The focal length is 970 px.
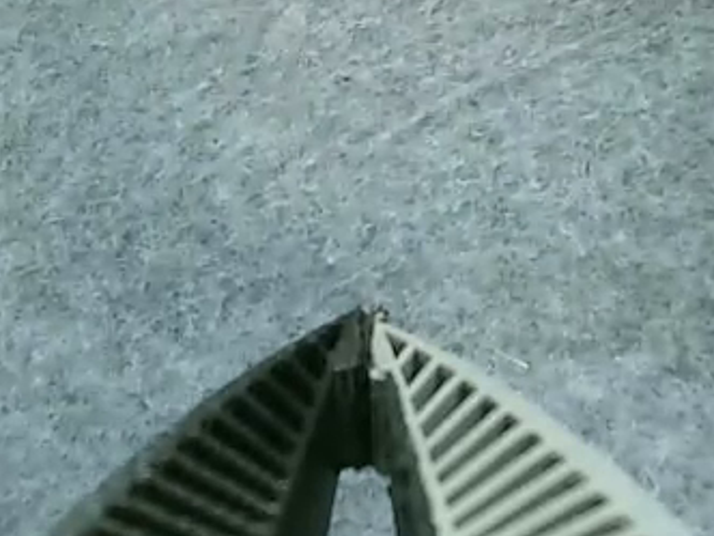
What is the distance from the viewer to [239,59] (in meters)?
0.194

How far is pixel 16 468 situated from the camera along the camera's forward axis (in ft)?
0.621

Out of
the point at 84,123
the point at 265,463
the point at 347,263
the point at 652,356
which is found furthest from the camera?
the point at 84,123

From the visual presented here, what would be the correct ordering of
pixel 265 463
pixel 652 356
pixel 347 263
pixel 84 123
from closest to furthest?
pixel 265 463, pixel 652 356, pixel 347 263, pixel 84 123

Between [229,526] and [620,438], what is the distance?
0.081 m

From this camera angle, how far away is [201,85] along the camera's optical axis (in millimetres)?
195

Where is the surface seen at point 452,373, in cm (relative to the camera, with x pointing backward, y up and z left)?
(-11.6, -1.2, -1.1)

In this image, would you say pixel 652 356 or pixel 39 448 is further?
pixel 39 448

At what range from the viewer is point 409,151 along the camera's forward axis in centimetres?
17.7

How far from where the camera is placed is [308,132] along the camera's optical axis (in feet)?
0.607

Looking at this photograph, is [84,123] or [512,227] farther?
[84,123]

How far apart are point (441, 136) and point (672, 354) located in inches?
2.20

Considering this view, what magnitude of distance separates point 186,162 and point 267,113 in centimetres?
1.9

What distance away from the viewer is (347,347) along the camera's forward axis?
0.404 ft

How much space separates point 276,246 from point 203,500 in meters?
0.089

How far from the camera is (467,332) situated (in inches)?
6.55

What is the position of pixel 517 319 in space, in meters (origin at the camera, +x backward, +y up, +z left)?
(-0.164, -0.009, -0.027)

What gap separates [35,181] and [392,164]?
76 mm

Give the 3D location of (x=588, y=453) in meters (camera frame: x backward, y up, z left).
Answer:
(-0.100, -0.019, -0.024)

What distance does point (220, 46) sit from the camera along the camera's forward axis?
19.6 cm

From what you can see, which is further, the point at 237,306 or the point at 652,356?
the point at 237,306

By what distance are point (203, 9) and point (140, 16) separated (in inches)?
0.57

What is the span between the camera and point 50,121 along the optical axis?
0.205m
